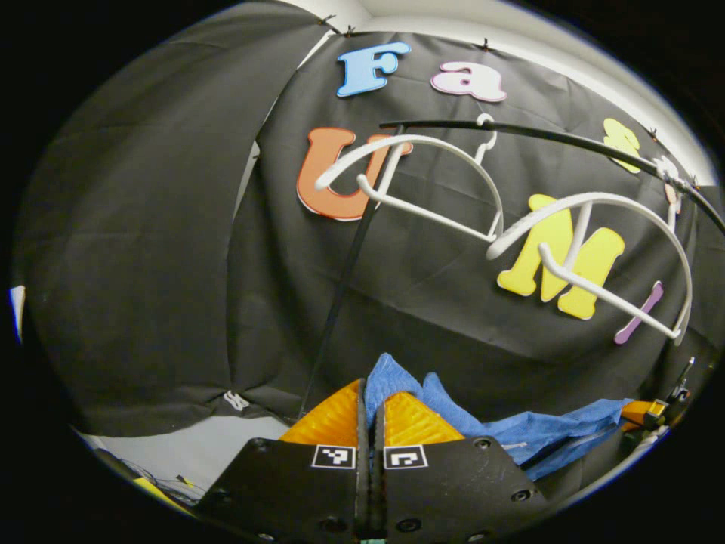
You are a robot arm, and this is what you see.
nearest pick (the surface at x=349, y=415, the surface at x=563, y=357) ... the surface at x=349, y=415
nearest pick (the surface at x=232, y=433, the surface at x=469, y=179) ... the surface at x=469, y=179
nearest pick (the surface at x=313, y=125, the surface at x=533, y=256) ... the surface at x=533, y=256
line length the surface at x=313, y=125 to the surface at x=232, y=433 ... 122.4 cm
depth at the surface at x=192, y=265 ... 59.2 cm
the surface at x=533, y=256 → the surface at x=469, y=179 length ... 26.3 cm
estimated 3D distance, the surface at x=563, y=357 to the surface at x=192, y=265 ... 112.6 cm
